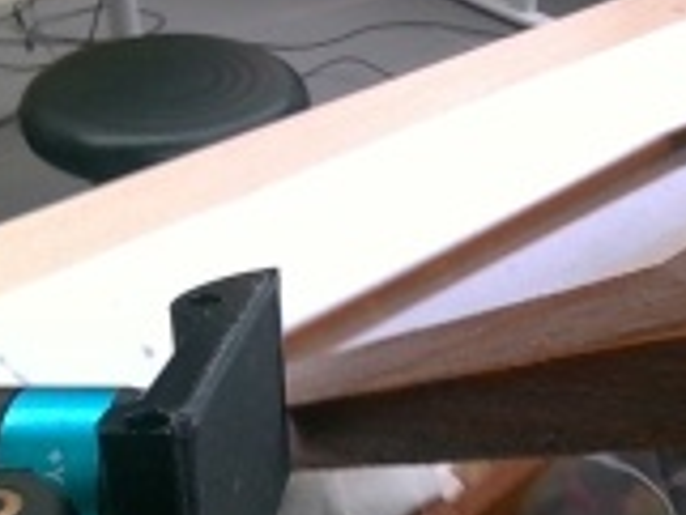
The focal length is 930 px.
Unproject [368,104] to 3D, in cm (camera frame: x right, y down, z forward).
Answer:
(1.6, -8.9, 55.0)

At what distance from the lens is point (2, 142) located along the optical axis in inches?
74.10

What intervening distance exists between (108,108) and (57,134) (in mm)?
64

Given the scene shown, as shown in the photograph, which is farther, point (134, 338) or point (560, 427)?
point (134, 338)

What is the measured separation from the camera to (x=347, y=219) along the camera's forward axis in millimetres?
417

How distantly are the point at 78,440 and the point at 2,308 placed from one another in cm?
29.9

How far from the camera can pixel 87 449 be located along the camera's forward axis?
0.274 ft

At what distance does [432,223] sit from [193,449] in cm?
34.4

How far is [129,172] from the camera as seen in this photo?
96.8 centimetres

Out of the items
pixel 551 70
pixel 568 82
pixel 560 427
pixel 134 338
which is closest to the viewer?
pixel 560 427

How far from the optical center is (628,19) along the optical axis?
680mm

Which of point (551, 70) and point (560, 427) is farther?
point (551, 70)

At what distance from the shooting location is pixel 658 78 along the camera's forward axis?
0.552 metres

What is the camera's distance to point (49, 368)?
335 millimetres

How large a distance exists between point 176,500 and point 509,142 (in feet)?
1.389

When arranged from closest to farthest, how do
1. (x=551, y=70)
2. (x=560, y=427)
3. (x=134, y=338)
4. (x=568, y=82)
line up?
(x=560, y=427), (x=134, y=338), (x=568, y=82), (x=551, y=70)

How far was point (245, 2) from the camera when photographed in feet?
8.249

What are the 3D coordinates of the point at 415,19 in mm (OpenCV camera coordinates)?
(195, -617, 2455)

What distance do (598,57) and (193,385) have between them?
537mm

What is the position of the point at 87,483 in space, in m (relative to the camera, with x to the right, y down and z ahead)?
(-0.022, 0.020, 0.083)

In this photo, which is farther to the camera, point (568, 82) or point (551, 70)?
point (551, 70)

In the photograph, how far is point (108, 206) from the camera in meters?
0.451

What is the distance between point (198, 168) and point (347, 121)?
3.62 inches
